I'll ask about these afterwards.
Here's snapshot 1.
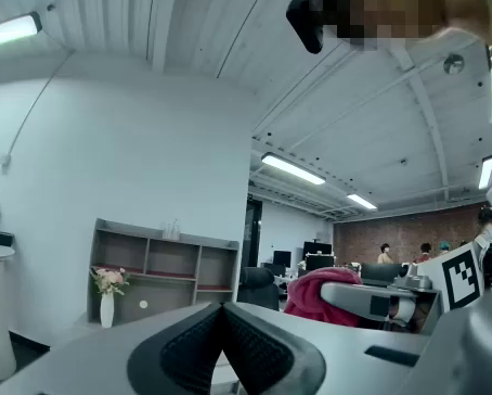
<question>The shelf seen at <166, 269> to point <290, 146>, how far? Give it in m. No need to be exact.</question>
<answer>2.5 metres</answer>
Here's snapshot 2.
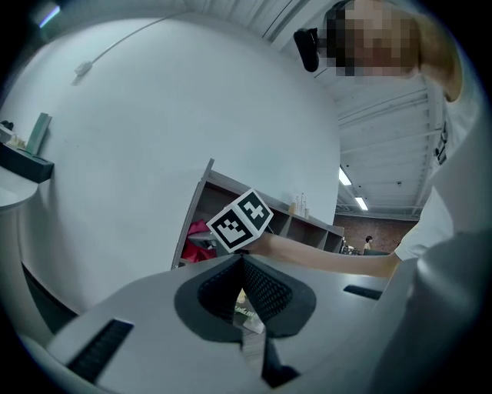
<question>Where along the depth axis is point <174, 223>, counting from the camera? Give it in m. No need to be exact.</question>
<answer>0.4 metres</answer>
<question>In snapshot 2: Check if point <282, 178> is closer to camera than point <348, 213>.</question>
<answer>yes</answer>
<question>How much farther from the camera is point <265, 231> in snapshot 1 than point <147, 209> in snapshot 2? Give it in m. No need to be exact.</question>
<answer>4.1 metres</answer>
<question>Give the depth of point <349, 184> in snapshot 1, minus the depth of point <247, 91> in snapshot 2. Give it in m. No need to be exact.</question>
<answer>3.2 metres</answer>
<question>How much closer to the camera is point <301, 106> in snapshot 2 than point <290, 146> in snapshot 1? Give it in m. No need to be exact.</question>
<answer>2.0 metres</answer>
